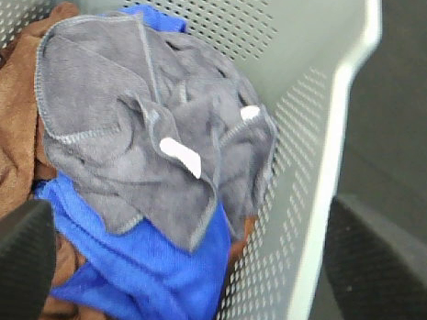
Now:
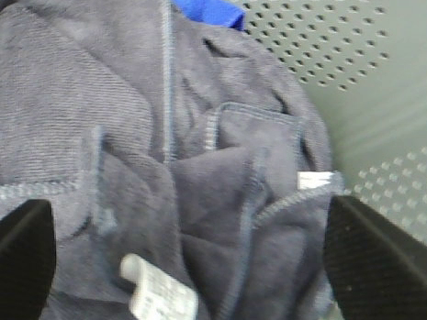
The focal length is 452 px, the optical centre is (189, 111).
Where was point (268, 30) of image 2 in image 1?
[203, 30]
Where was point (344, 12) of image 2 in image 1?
[246, 9]
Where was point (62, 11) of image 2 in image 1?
[83, 36]
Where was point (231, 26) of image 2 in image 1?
[180, 31]
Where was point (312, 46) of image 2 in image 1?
[232, 34]
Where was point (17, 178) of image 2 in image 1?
[86, 128]
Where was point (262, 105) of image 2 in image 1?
[210, 75]
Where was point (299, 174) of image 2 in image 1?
[241, 110]
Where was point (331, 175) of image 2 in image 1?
[259, 107]
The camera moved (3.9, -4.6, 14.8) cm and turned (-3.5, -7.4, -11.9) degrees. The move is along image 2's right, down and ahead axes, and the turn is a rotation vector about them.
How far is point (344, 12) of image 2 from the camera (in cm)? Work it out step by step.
Match in image 1: (246, 9)
Lens distortion: small
Corrected for the turn = (246, 9) rotated by (3.5, 7.4, 11.9) degrees = (331, -3)
Parallax in y = -3 - 12 = -15 px
Pixels from centre = -3 - 111 = -114 px
Depth = (focal length × move down - pixels from centre × move ahead) / parallax = (452 × (-4.6) - (-114) × 14.8) / (-15) = (-2079.2 - (-1687.2)) / (-15) = -392 / (-15) = 26.1 cm
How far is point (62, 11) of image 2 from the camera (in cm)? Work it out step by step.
Match in image 1: (83, 36)
Lens distortion: small
Corrected for the turn = (83, 36) rotated by (3.5, 7.4, 11.9) degrees = (162, -5)
Parallax in x = 162 - 62 = 100 px
Pixels from centre = 162 - 189 = -27 px
Depth = (focal length × move right - pixels from centre × move ahead) / parallax = (452 × 3.9 - (-27) × 14.8) / 100 = (1762.8 - (-399.6)) / 100 = 2162.4 / 100 = 21.6 cm
